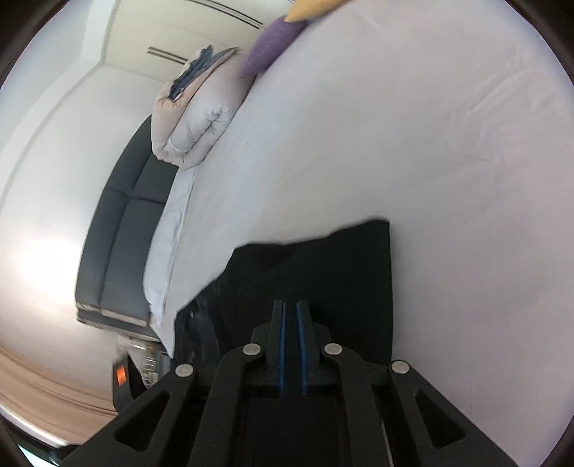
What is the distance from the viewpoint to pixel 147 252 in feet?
4.368

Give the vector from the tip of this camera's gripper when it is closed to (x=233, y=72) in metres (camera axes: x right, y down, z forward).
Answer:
(-0.257, -0.855, 0.646)

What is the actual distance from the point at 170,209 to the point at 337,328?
4.519ft

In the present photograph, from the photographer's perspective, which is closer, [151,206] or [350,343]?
[350,343]

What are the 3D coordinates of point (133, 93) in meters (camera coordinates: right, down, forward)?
(-1.632, -1.632, 1.499)

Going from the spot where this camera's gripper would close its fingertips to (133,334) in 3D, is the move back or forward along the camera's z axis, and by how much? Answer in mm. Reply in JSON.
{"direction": "forward", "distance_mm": 1030}

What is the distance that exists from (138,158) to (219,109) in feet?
3.996

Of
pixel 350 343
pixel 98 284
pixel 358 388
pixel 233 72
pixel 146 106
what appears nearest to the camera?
pixel 358 388

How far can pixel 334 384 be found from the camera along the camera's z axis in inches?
2.61

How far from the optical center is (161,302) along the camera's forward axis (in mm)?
979

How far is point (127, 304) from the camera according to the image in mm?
1170

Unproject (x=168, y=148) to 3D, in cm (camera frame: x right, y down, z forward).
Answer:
(-66.6, -55.5, 102.9)

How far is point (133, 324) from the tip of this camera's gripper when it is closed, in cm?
154.0

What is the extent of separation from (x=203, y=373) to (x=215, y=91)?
1.012 meters

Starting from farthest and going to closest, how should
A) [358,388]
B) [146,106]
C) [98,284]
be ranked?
1. [146,106]
2. [98,284]
3. [358,388]

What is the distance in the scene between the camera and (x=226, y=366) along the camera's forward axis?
6.9cm

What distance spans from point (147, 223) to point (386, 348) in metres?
1.684

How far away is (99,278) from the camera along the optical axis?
109.5 centimetres

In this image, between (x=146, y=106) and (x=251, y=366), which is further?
(x=146, y=106)

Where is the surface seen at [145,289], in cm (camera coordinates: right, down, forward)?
(-86.3, 25.0, 113.2)

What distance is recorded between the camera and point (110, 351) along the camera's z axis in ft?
3.598

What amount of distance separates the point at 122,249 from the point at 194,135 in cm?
95.9

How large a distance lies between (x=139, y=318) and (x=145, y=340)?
189 millimetres

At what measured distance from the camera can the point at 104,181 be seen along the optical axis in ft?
4.278

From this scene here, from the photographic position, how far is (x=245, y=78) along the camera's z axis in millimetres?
794

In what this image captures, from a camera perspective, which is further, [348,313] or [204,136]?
[204,136]

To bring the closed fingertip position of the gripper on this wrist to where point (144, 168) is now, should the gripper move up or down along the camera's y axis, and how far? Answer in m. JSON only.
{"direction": "up", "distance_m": 0.688}
